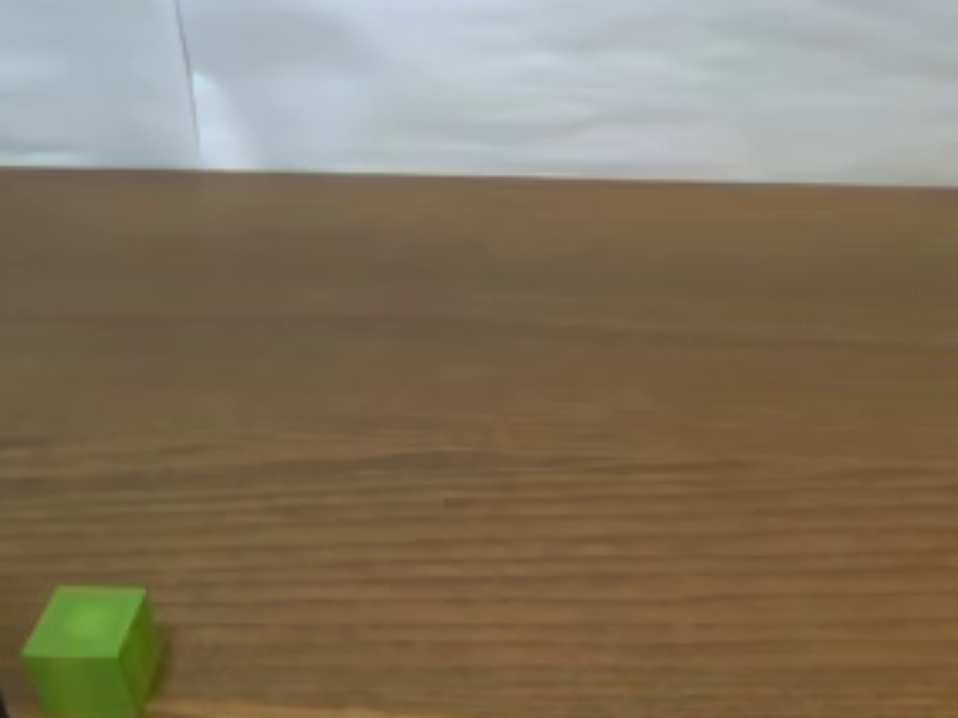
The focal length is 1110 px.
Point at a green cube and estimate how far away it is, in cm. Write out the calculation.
Pixel: (96, 641)
Opposite edges: (25, 653), (160, 653)
Span in pixels = 160 - 25 = 135 px
Actual span: about 3.6 cm
Distance from the camera = focal length * actual span / span in pixels = 1110 * 3.6 / 135 = 29.6 cm
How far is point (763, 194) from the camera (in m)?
0.623
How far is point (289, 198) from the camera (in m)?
0.614
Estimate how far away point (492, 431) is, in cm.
43.1
